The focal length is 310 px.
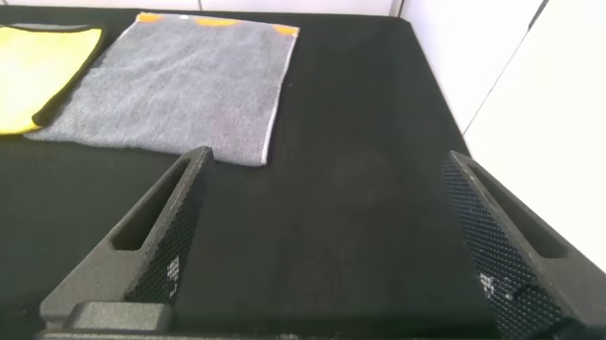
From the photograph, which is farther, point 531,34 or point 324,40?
point 324,40

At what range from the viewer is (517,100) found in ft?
1.108

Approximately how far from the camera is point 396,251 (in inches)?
12.64

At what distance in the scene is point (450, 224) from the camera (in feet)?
1.124

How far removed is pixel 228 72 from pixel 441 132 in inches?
13.34

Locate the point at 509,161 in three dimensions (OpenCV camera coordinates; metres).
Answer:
(0.234, -0.009, 0.349)

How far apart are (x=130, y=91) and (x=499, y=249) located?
51.1 cm

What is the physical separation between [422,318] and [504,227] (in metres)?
0.241

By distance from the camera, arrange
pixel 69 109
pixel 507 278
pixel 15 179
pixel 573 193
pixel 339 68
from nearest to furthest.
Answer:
pixel 507 278 < pixel 573 193 < pixel 15 179 < pixel 69 109 < pixel 339 68

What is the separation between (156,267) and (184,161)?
1.71 inches

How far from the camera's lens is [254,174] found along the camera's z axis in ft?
1.241

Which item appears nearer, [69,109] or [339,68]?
[69,109]

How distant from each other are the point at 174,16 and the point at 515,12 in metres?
0.564

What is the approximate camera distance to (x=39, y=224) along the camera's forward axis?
0.325 metres

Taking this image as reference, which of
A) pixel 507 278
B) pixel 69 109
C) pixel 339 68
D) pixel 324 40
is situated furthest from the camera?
pixel 324 40

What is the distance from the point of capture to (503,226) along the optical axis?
3.31 inches

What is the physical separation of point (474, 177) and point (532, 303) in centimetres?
4.2

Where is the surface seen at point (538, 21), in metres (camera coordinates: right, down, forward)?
(0.235, -0.149, 0.310)

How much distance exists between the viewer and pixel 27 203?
0.342m

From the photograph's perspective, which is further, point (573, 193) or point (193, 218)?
point (573, 193)

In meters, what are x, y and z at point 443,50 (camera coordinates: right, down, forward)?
(0.223, -0.191, 0.495)

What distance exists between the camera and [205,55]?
52.7 cm

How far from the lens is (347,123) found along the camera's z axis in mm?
439
